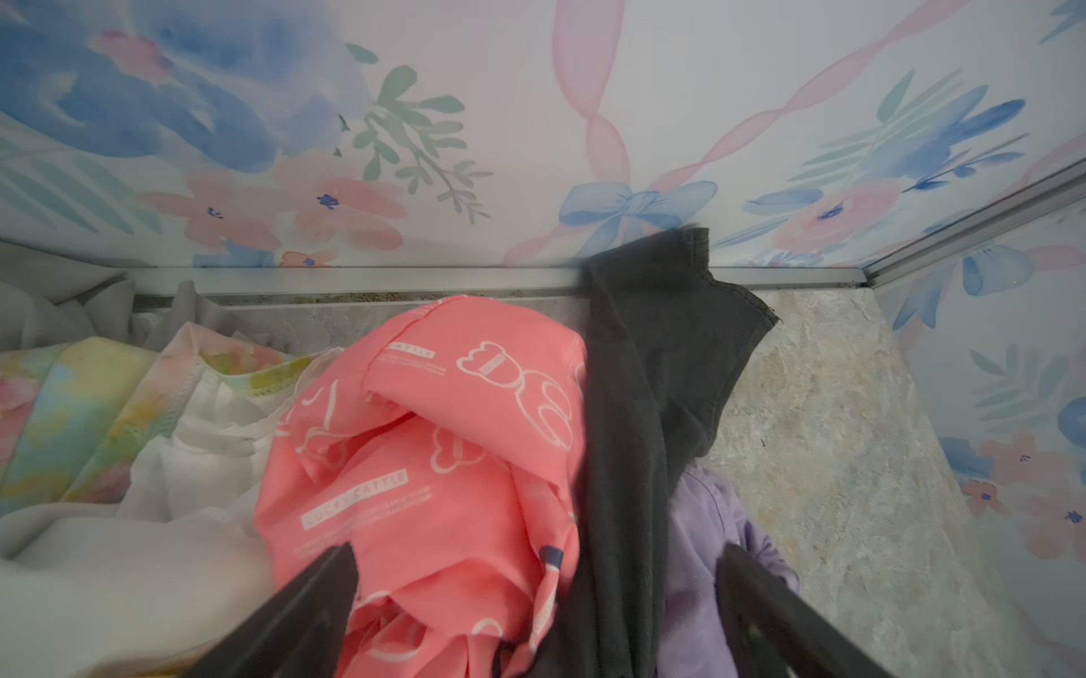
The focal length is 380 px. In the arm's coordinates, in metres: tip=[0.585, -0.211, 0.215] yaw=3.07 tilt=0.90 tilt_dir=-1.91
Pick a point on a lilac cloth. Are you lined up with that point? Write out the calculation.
Lilac cloth: at (710, 524)
Spot straight below the gripper: (482, 548)
Offset right in the image ≈ 0.138 m
Offset up in the image ≈ 0.006 m
Image right, in the arm's axes = (cos(yaw), sin(yaw)) = (cos(3.07), sin(3.07)) = (-0.997, 0.072)
Image up, in the arm's axes = (-sin(yaw), cos(yaw)) = (-0.072, -0.997)
Move = offset right × image right + offset up × image up = 0.138 × (-0.997, 0.072) + 0.006 × (-0.072, -0.997) = (-0.138, 0.004) m
New position = tip + move = (0.585, -0.211) + (-0.138, 0.004) = (0.447, -0.207) m
Distance to move = √((-0.138)² + 0.004²) = 0.138 m
Lined up (within 0.02 m)? 0.138 ≥ 0.02, so no
